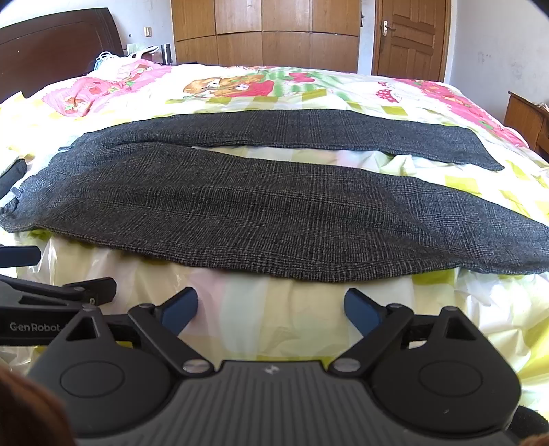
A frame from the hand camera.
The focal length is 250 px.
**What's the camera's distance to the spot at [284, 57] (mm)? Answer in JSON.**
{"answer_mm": 1926}

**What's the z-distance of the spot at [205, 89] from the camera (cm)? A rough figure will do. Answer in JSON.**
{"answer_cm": 72}

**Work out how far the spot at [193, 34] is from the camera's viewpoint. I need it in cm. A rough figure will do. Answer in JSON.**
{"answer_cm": 181}

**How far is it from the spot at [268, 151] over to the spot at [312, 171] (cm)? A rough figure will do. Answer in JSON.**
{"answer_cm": 7}

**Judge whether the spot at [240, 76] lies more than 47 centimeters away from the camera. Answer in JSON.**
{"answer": true}

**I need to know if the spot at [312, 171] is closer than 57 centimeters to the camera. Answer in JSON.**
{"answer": true}

